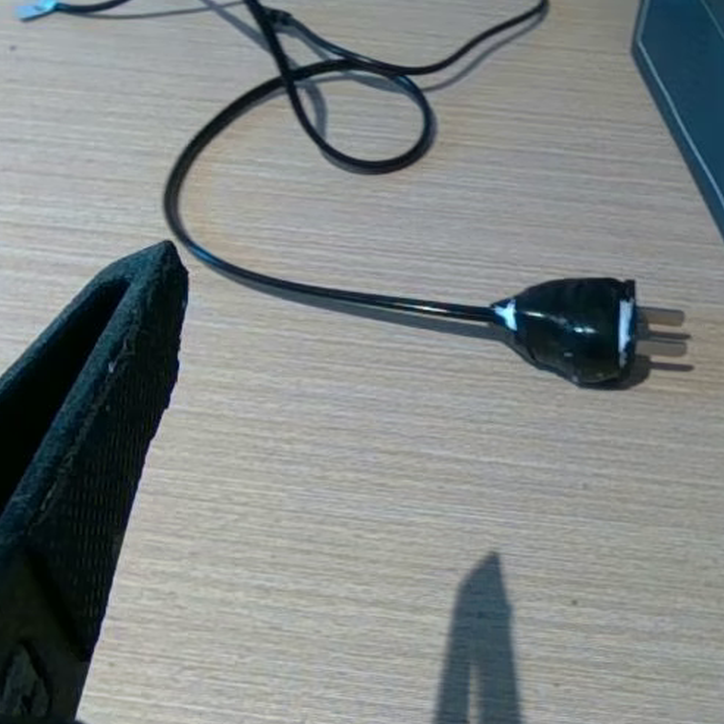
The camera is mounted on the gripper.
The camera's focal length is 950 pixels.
<question>Would a 2cm slot accommodate the black two-pin plug located at column 570, row 319 widthwise? Format: JSON</question>
<answer>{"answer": false}</answer>
<question>Depth reading at the black two-pin plug located at column 570, row 319 in cm? Roughly is fine. Format: JSON</question>
<answer>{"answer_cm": 29}</answer>
